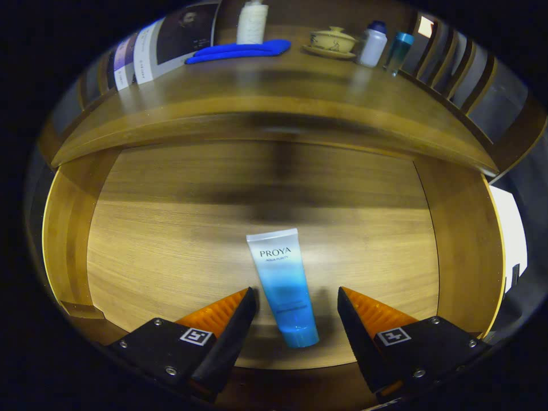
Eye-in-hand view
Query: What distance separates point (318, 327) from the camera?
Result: About 14.4 cm
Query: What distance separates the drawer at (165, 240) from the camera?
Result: About 17.2 cm
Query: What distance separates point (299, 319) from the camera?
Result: About 12.1 cm
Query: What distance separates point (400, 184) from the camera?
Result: About 20.6 cm
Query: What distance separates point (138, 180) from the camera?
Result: About 19.6 cm
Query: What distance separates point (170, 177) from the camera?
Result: About 19.8 cm
